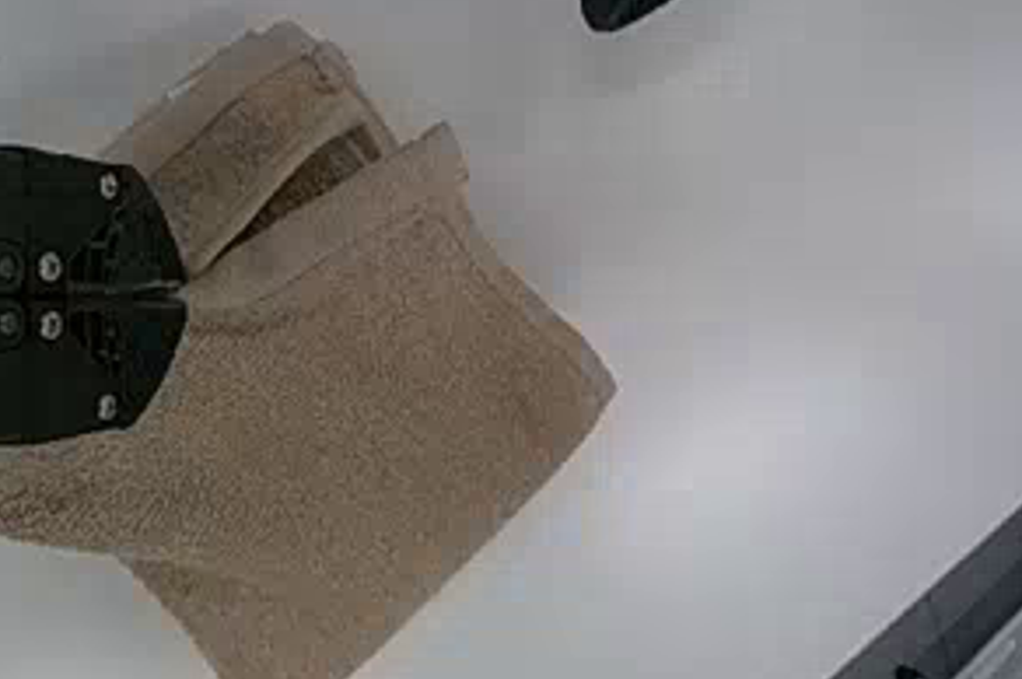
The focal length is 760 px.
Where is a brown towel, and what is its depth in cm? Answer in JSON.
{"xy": [383, 397], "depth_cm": 29.9}
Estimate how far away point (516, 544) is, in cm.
35.2
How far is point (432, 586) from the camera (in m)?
0.317
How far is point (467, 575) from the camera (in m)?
0.343
